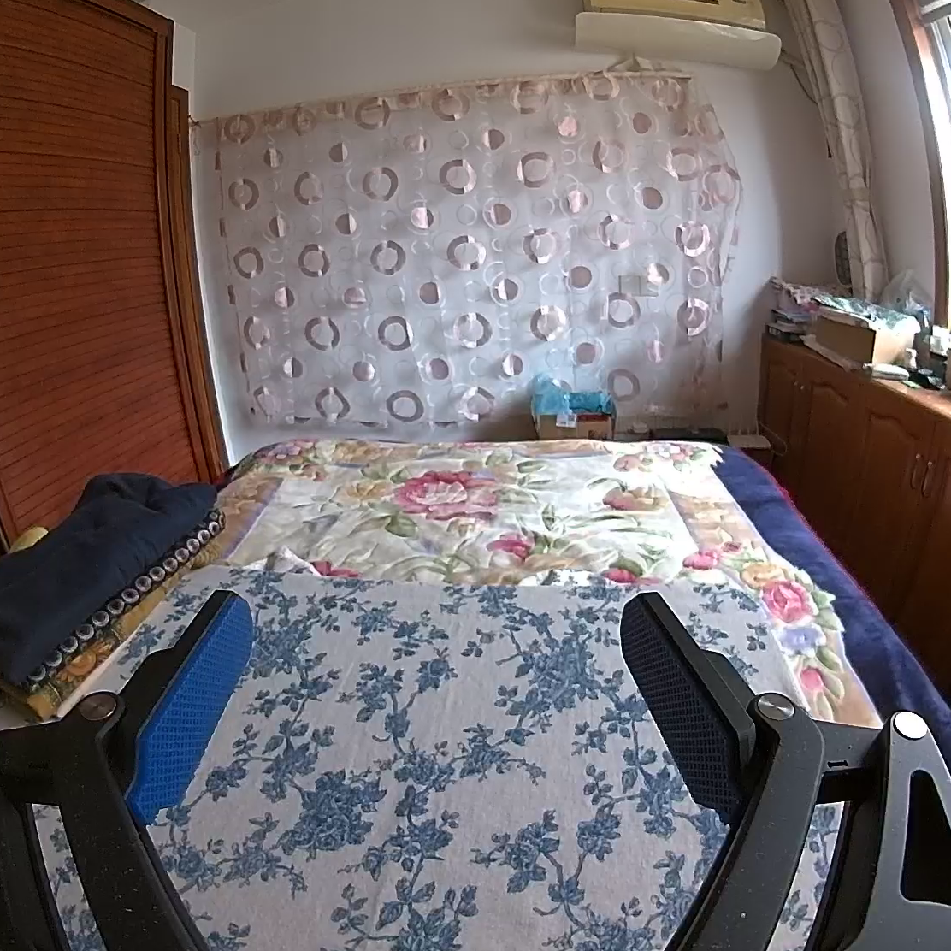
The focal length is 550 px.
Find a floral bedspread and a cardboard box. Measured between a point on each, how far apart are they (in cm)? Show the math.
Floral bedspread: pixel (457, 513), depth: about 111.2 cm
Cardboard box: pixel (599, 424), depth: about 182.1 cm
Gap in the image plane: about 56.9 cm
Depth gap = 182.1 - 111.2 = 70.9 cm
Straight-line distance = sqrt(gap in the image plane^2 + depth gap^2) = sqrt(56.9^2 + 70.9^2) = 90.9 cm
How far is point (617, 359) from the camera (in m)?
1.969
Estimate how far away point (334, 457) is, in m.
1.452
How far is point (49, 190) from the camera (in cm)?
76.3
